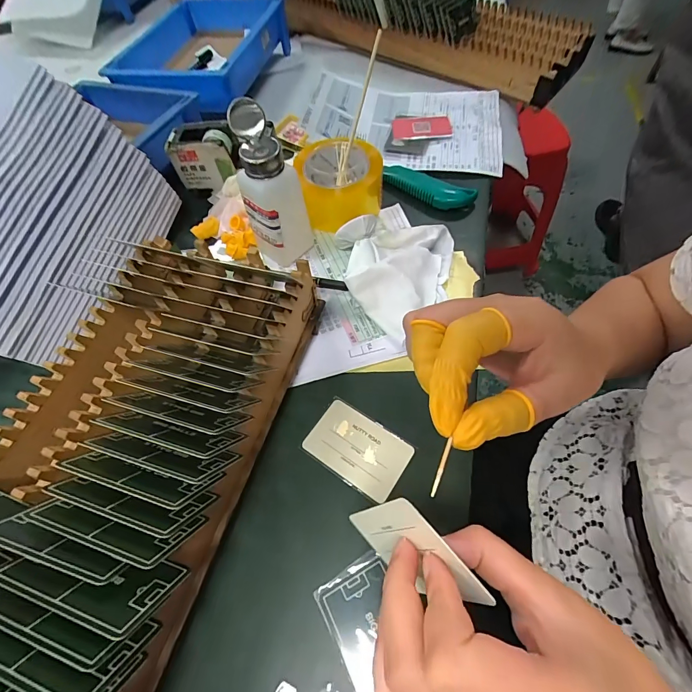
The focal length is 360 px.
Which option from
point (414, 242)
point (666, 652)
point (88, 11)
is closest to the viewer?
point (666, 652)

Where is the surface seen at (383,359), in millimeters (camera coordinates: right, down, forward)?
(37, 13, 353)

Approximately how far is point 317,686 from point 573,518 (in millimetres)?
262

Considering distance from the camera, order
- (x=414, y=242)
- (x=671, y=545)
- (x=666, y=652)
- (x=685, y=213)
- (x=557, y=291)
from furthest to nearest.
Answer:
(x=557, y=291)
(x=685, y=213)
(x=414, y=242)
(x=666, y=652)
(x=671, y=545)

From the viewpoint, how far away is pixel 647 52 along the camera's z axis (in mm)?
1833

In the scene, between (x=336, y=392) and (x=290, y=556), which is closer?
(x=290, y=556)

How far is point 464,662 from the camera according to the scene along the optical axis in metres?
0.114

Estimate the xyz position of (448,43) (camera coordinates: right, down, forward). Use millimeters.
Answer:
(163, -482, 572)

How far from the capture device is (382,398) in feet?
1.096

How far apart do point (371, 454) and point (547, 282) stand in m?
1.233

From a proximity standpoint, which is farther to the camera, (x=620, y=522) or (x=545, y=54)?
(x=545, y=54)

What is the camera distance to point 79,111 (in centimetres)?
34.7

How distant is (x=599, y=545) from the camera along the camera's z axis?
312mm

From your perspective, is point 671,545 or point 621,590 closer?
point 671,545

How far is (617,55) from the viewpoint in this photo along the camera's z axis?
1747 mm

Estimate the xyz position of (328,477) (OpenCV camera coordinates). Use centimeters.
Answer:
(-1.5, 11.1, 30.3)

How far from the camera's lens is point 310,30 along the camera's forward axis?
25.78 inches

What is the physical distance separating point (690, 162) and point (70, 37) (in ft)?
4.495

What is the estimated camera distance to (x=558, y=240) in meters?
1.382

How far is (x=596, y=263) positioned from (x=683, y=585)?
1.418 m

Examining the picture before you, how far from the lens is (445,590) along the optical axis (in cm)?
14.1

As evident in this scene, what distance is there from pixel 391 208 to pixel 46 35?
2.830 ft

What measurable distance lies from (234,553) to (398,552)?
6.79 inches
